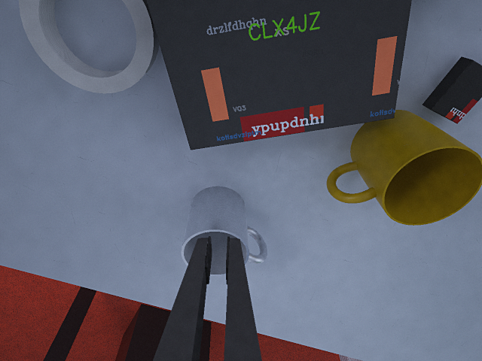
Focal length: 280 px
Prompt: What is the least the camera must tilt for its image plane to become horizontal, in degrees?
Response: 34 degrees

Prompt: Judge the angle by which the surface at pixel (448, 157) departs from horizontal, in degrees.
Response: 89 degrees

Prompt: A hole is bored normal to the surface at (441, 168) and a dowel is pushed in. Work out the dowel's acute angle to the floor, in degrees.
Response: 1 degree

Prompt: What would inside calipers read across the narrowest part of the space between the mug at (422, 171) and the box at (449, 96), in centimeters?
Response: 1 cm

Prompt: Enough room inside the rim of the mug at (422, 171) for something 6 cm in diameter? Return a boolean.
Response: True

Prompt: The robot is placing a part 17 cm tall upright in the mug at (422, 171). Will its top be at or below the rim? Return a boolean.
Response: False

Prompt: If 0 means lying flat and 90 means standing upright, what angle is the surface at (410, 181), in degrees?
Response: 88 degrees

